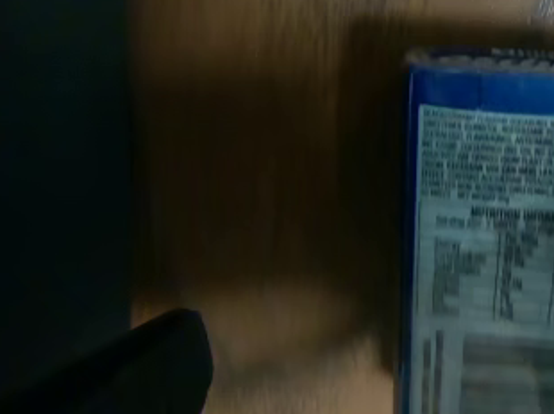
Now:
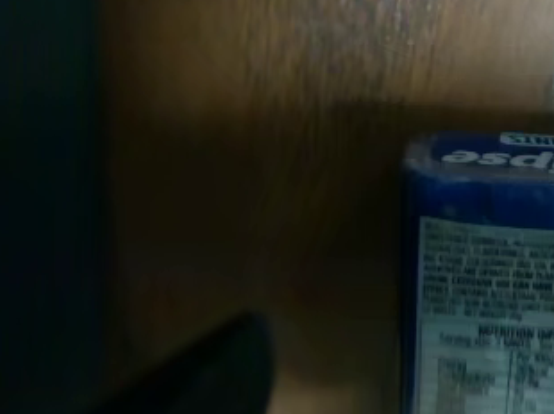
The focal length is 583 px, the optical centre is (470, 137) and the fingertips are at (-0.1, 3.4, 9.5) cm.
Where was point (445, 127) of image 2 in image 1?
[443, 42]
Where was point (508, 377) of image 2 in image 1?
[497, 256]
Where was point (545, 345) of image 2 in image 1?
[530, 226]
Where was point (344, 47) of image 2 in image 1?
out of view
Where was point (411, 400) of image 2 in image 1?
[411, 279]
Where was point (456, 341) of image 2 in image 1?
[451, 223]
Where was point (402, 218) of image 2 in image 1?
[404, 108]
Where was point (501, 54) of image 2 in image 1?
out of view
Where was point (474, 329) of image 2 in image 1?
[467, 210]
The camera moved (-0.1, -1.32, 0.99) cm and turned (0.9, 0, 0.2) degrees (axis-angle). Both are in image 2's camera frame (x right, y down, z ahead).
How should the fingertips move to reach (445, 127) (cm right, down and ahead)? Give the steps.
Match in image 1: (443, 42)
Lens distortion: small
Corrected for the turn = (443, 42) rotated by (-0.9, 0, -0.2) degrees = (443, 51)
Disparity in y = 51 - 127 = -76 px
Pixels from centre = 51 - 137 = -86 px
Depth = (focal length · move down - pixels from centre · move ahead) / disparity = (583 · (-1.32) - (-86) · 0.99) / (-76) = (-769.56 - (-85.14)) / (-76) = -684.42 / (-76) = 9.0 cm
Right of the camera = (x - centre x) · depth / focal length = (445 - 470) · 9.0 / 583 = -0.4 cm
Down from the camera = (y - centre y) · depth / focal length = (127 - 137) · 9.0 / 583 = -0.2 cm
From the fingertips = (right, down, depth) - fingertips = (-0.4, -0.2, 9.0) - (-0.1, 3.4, 9.5) = (-0.3, -3.6, -0.5) cm
Between the fingers? no
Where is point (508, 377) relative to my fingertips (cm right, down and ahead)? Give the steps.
Match in image 1: (497, 256)
Lens distortion: small
Corrected for the turn = (497, 256) rotated by (-0.9, 0, -0.2) degrees = (498, 265)
Disparity in y = 265 - 377 = -112 px
Pixels from centre = 265 - 137 = 128 px
Depth = (focal length · move down - pixels from centre · move ahead) / disparity = (583 · (-1.32) - 128 · 0.99) / (-112) = (-769.56 - 126.72) / (-112) = -896.28 / (-112) = 8.0 cm
Right of the camera = (x - centre x) · depth / focal length = (508 - 470) · 8.0 / 583 = 0.5 cm
Down from the camera = (y - centre y) · depth / focal length = (377 - 137) · 8.0 / 583 = 3.3 cm
From the fingertips = (right, down, depth) - fingertips = (0.5, 3.3, 8.0) - (-0.1, 3.4, 9.5) = (0.6, -0.1, -1.5) cm
Between the fingers? yes
